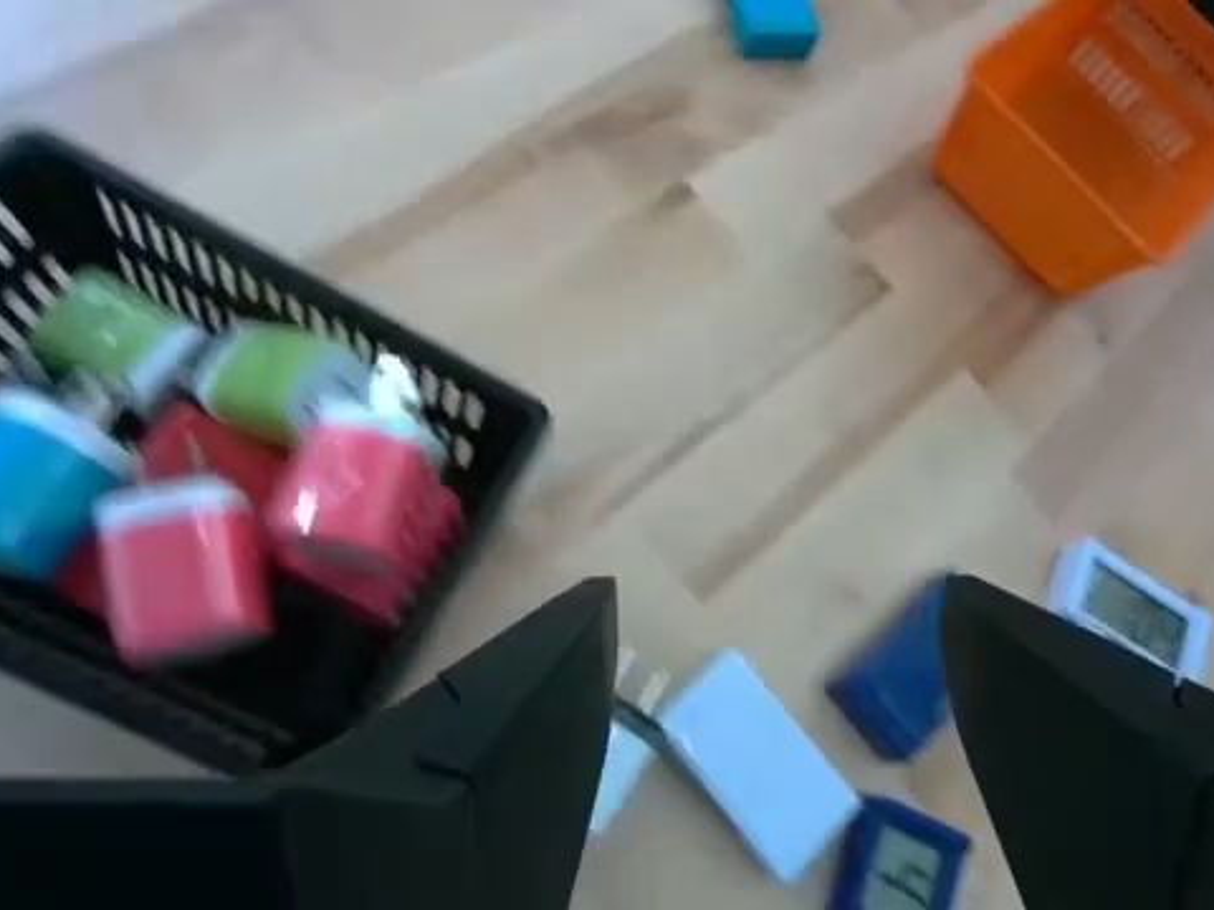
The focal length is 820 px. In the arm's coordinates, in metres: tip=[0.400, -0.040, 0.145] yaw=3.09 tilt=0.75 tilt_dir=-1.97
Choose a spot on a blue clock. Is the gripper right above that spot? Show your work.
Blue clock: at (901, 858)
Where the gripper would land: (585, 692)
Error right in the image ≈ 0.098 m
Error up in the image ≈ -0.048 m
Image right, in the arm's axes = (cos(yaw), sin(yaw)) = (cos(3.09), sin(3.09)) = (-0.999, 0.052)
Image up, in the arm's axes = (-sin(yaw), cos(yaw)) = (-0.052, -0.999)
Move = error right · image right + error up · image up = 0.098 · (-0.999, 0.052) + (-0.048) · (-0.052, -0.999) = (-0.095, 0.053) m
Goal = tip + move = (0.400, -0.040) + (-0.095, 0.053) = (0.305, 0.013) m
Length of the move = √((-0.095)² + 0.053²) = 0.109 m
Lined up (within 0.02 m)? 0.109 ≥ 0.02, so no
